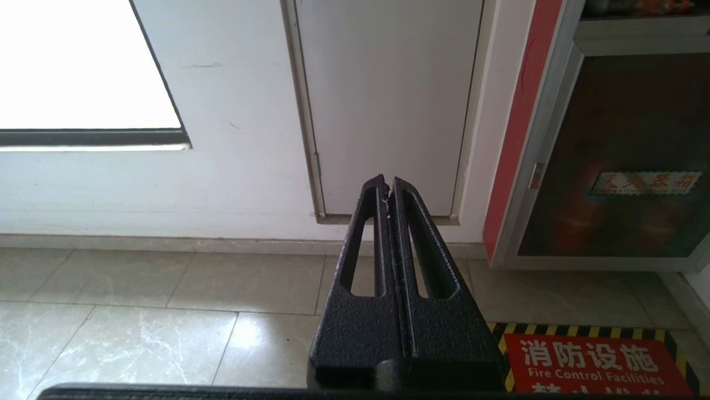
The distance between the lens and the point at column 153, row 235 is 1.611 m.
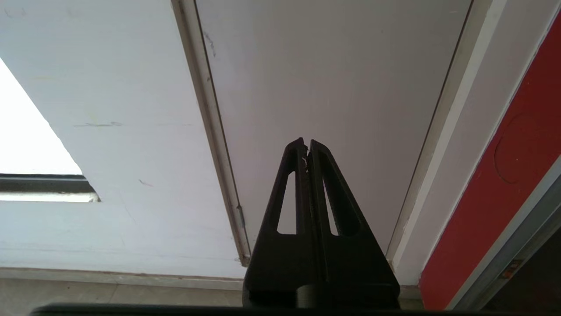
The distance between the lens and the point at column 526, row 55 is 0.522 m.
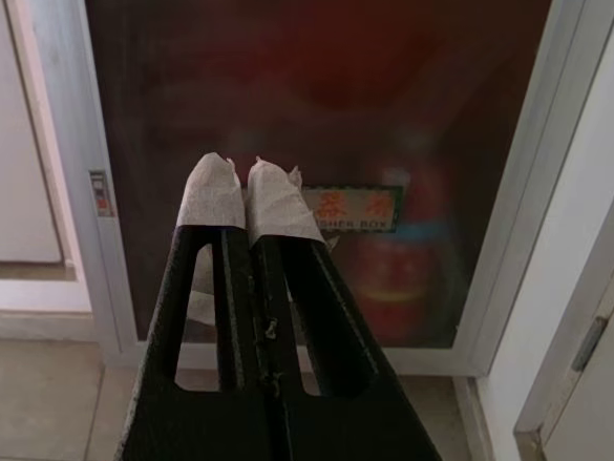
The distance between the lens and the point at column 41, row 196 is 1.271 m.
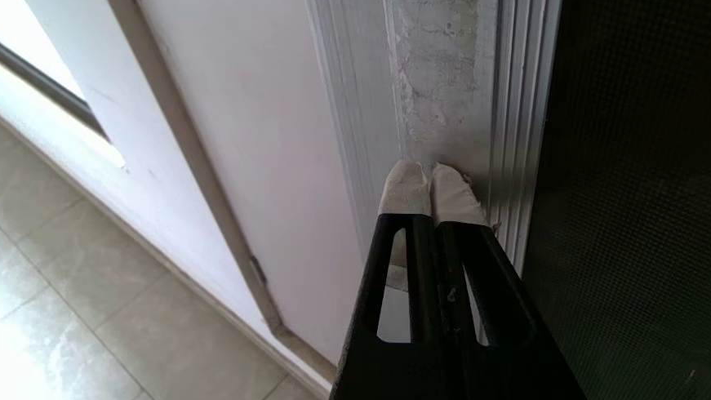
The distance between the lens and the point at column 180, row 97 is 0.845 m.
